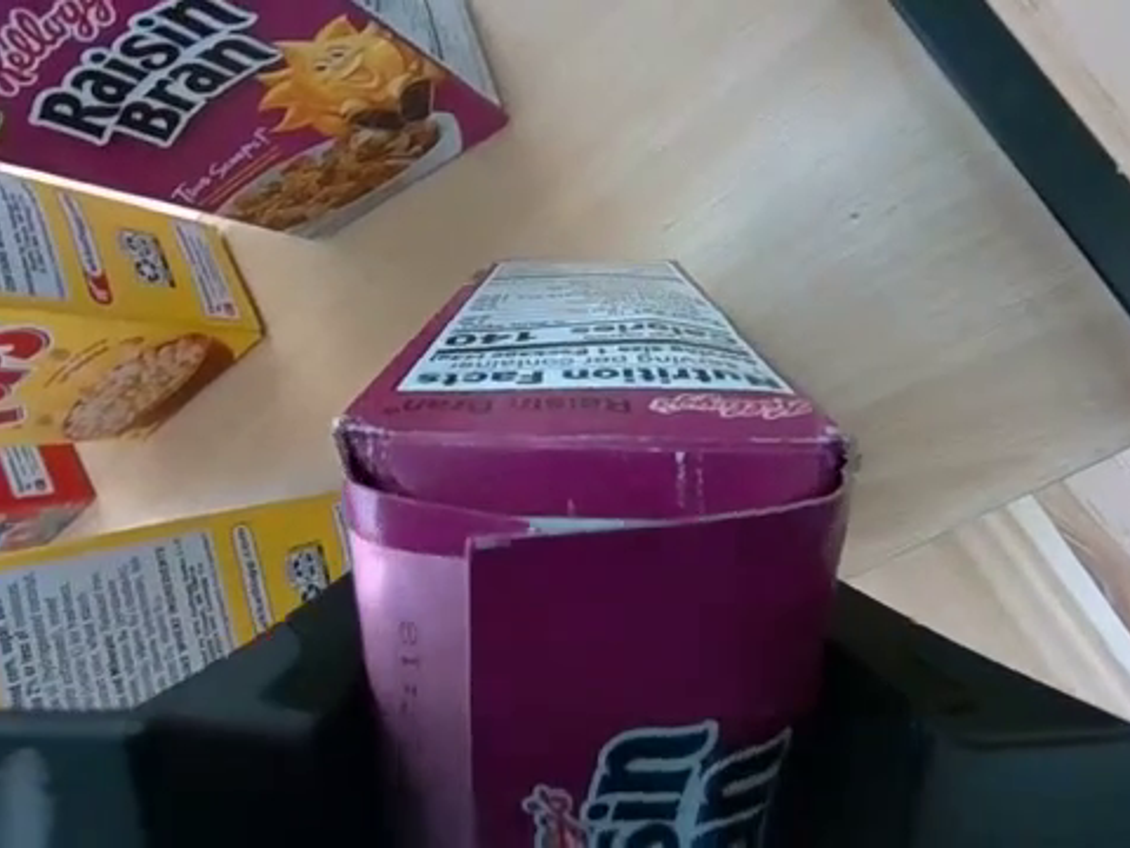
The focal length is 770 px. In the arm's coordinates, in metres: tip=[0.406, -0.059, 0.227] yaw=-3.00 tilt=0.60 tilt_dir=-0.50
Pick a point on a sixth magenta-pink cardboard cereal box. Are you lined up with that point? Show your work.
Sixth magenta-pink cardboard cereal box: at (596, 554)
Spot straight below the gripper: (728, 509)
Gap right in the image ≈ 0.023 m (as if seen from straight overhead; perspective puts the point's pixel left of the landing spot)
Gap up in the image ≈ 0.011 m (as if seen from straight overhead; perspective puts the point's pixel below the landing spot)
Image right, in the arm's axes = (cos(yaw), sin(yaw)) = (cos(-3.00), sin(-3.00)) = (-0.990, -0.141)
Image up, in the arm's axes = (-sin(yaw), cos(yaw)) = (0.141, -0.990)
Move = gap right × image right + gap up × image up = 0.023 × (-0.990, -0.141) + 0.011 × (0.141, -0.990) = (-0.021, -0.014) m
Goal = tip + move = (0.406, -0.059) + (-0.021, -0.014) = (0.385, -0.073) m
Length of the move = √((-0.021)² + (-0.014)²) = 0.025 m
Lined up (within 0.02 m)? 0.025 ≥ 0.02, so no
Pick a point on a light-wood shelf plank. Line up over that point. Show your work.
Light-wood shelf plank: at (792, 260)
Spot straight below the gripper: (728, 509)
Gap right in the image ≈ 0.014 m
Gap up in the image ≈ 0.059 m
Image right, in the arm's axes = (cos(yaw), sin(yaw)) = (cos(-3.00), sin(-3.00)) = (-0.990, -0.141)
Image up, in the arm's axes = (-sin(yaw), cos(yaw)) = (0.141, -0.990)
Move = gap right × image right + gap up × image up = 0.014 × (-0.990, -0.141) + 0.059 × (0.141, -0.990) = (-0.006, -0.060) m
Goal = tip + move = (0.406, -0.059) + (-0.006, -0.060) = (0.400, -0.119) m
Length of the move = √((-0.006)² + (-0.060)²) = 0.060 m
Lined up before the move (within 0.02 m)? 0.060 ≥ 0.02, so no
